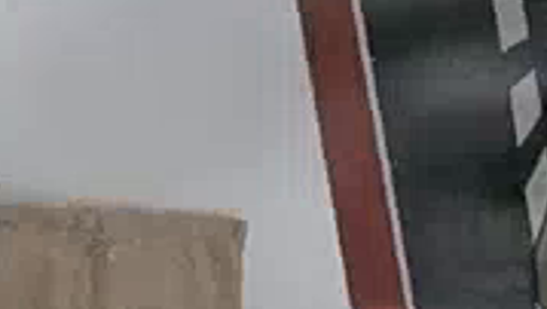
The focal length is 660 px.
3D distance between pixel <362, 65> and pixel <276, 10>: 2.58 metres.
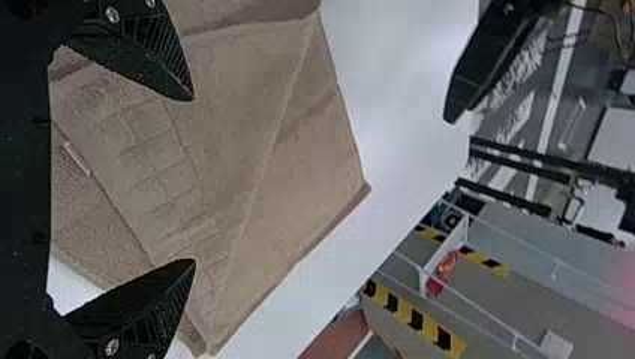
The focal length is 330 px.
3D distance between pixel <454, 18> and the pale tag @ <75, 159>: 0.59 metres.
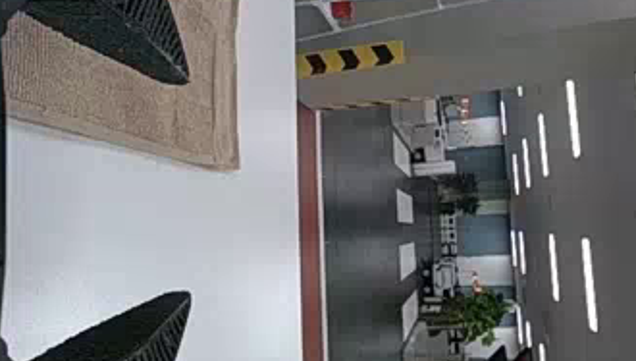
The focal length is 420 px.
3D distance between pixel <49, 325> and pixel <293, 213>: 0.39 metres.
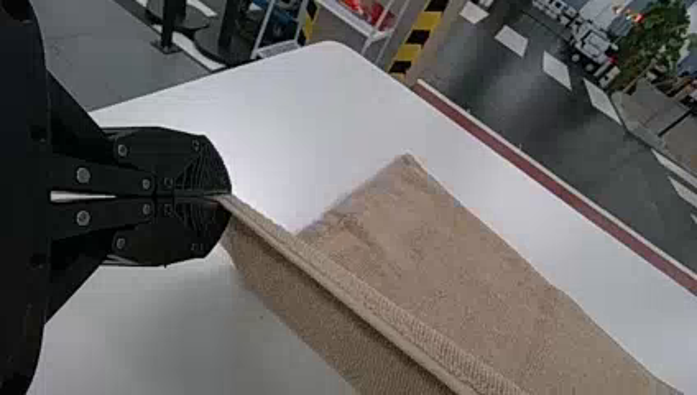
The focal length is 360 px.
3D distance between the green plant @ <658, 37> and pixel <227, 78>: 9.23 metres.
